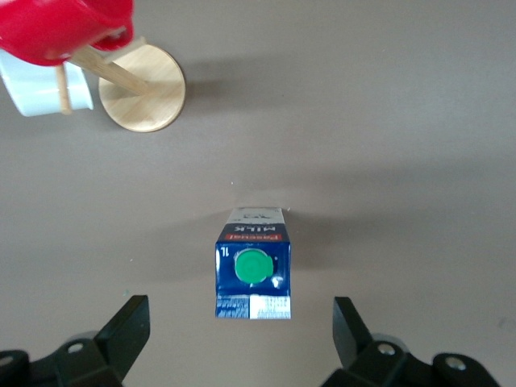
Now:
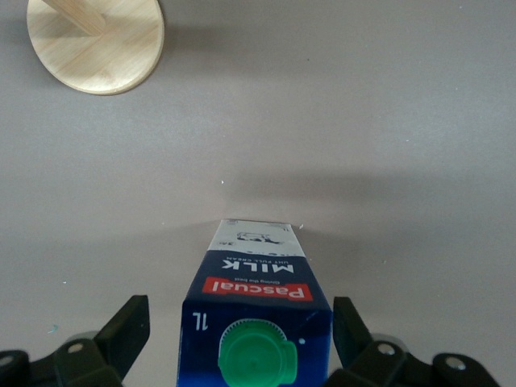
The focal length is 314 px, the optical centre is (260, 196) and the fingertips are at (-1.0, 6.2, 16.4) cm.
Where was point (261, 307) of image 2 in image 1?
[255, 242]
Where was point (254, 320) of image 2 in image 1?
[251, 249]
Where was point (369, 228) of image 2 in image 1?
[337, 207]
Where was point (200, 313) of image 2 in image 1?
[224, 247]
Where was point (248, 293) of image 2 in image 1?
[248, 239]
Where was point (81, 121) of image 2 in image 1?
[136, 150]
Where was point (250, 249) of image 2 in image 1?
[251, 221]
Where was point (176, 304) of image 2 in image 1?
[207, 270]
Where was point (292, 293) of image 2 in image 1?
[271, 238]
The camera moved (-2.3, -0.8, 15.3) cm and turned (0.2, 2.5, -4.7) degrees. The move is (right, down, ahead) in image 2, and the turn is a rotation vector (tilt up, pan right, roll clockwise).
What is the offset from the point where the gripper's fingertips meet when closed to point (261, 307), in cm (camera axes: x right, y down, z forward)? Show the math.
Same point in image 1: (255, 242)
Lens distortion: small
Corrected for the turn = (255, 242) rotated by (-0.2, -2.5, 4.7) degrees = (237, 242)
Disparity in y = 242 − 307 = -65 px
Pixels from centre = 242 − 196 = 46 px
Depth = (focal length × move down − pixels from centre × move ahead) ÷ disparity = (314 × (-0.8) − 46 × 15.3) ÷ (-65) = (-251.2 − 703.8) ÷ (-65) = -955 ÷ (-65) = 14.7 cm
Right of the camera = (x − centre x) × depth ÷ focal length = (261 − 260) × 14.7 ÷ 314 = 0.0 cm
Down from the camera = (y − centre y) × depth ÷ focal length = (307 − 196) × 14.7 ÷ 314 = 5.2 cm
From the fingertips = (right, down, depth) − fingertips = (0.0, 5.2, 14.7) − (-1.0, 6.2, 16.4) = (1.0, -1.0, -1.7) cm
Between the fingers? maybe
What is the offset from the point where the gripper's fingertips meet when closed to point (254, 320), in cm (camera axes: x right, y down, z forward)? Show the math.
Same point in image 1: (251, 249)
Lens distortion: small
Corrected for the turn = (251, 249) rotated by (-0.2, -2.5, 4.7) degrees = (233, 249)
Disparity in y = 249 − 320 = -71 px
Pixels from centre = 249 − 196 = 53 px
Depth = (focal length × move down − pixels from centre × move ahead) ÷ disparity = (314 × (-0.8) − 53 × 15.3) ÷ (-71) = (-251.2 − 810.9) ÷ (-71) = -1062.1 ÷ (-71) = 15.0 cm
Right of the camera = (x − centre x) × depth ÷ focal length = (254 − 260) × 15.0 ÷ 314 = -0.3 cm
Down from the camera = (y − centre y) × depth ÷ focal length = (320 − 196) × 15.0 ÷ 314 = 5.9 cm
From the fingertips = (right, down, depth) − fingertips = (-0.3, 5.9, 15.0) − (-1.0, 6.2, 16.4) = (0.7, -0.3, -1.4) cm
Between the fingers? yes
